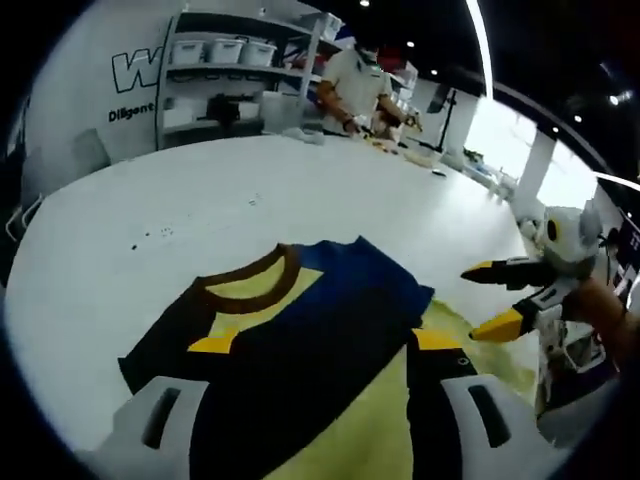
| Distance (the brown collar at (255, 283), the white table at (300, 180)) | 0.33 m |
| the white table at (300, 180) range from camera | 0.50 m |
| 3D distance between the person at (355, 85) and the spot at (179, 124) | 1.41 m |
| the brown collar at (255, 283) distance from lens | 0.23 m |
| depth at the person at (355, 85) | 1.10 m |
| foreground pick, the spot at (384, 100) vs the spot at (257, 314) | the spot at (257, 314) |
